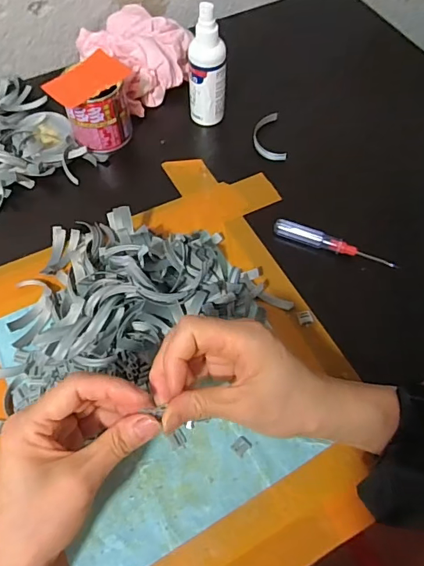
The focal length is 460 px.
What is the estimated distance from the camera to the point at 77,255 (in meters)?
0.43

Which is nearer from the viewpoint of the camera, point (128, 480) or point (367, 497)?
point (367, 497)

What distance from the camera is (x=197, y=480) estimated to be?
34.7 centimetres

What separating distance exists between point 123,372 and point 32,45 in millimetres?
427

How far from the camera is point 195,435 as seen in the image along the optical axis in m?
0.36

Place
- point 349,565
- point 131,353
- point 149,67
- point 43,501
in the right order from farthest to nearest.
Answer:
point 349,565 > point 149,67 > point 131,353 > point 43,501

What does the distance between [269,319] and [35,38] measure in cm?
44.1

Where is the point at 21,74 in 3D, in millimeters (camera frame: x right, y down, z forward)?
(-240, -262, 571)

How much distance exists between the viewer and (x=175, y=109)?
1.807 ft

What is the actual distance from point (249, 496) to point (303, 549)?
5.0 centimetres

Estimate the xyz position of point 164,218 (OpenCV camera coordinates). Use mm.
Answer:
(-49, -67, 471)

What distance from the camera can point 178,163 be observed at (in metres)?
0.50

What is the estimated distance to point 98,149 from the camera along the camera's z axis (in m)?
0.51

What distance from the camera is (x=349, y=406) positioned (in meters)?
0.30

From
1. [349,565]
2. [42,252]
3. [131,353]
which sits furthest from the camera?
[349,565]

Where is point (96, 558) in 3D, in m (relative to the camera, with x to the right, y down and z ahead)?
(-0.081, 0.193, 0.321)

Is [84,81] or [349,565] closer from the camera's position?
[84,81]

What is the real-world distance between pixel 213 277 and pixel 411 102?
0.48m

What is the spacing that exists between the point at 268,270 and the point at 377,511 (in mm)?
225

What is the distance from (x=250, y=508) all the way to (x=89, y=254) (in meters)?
0.26

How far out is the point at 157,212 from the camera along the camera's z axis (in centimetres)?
47.3

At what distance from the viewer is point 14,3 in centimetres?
50.4

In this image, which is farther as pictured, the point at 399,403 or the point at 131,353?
the point at 131,353
